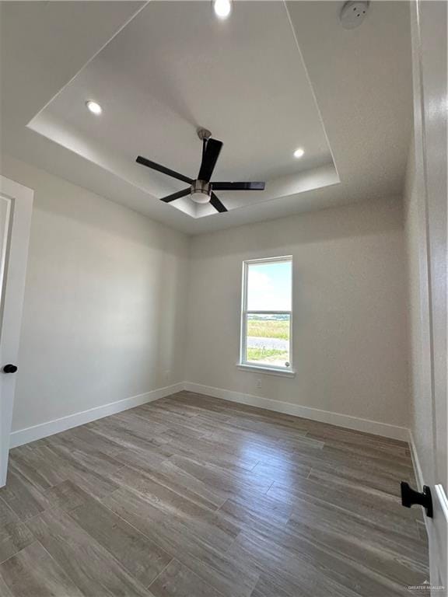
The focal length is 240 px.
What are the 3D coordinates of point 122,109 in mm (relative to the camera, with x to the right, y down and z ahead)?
(-915, -1701, 2199)

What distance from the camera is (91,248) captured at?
314cm

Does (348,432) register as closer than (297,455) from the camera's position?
No

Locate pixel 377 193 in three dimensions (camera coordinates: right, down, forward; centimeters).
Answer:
(188, -129, 298)

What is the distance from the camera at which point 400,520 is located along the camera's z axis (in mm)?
1659

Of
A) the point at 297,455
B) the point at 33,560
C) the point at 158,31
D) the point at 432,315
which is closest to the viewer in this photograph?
the point at 432,315

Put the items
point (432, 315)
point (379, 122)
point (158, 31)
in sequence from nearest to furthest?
point (432, 315), point (158, 31), point (379, 122)

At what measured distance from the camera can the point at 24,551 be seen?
1376 millimetres

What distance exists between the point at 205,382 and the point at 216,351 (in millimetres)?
595

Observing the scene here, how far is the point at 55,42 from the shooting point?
1.45m

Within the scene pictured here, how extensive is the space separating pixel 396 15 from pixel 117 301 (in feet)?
11.8

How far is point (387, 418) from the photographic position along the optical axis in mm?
2855

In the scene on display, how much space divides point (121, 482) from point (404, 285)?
3.48 m

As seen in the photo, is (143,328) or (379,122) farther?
(143,328)

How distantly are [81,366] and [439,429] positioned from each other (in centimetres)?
339

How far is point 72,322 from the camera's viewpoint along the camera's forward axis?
2.94 metres

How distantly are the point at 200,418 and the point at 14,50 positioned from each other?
3693mm

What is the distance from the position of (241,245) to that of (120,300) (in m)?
2.10

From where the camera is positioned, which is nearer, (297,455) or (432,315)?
(432,315)

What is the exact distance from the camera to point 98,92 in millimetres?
2039

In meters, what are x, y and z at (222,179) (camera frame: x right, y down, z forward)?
(-0.03, -1.61, 3.31)

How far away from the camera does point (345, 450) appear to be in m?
2.53

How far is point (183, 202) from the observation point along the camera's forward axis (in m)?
3.69
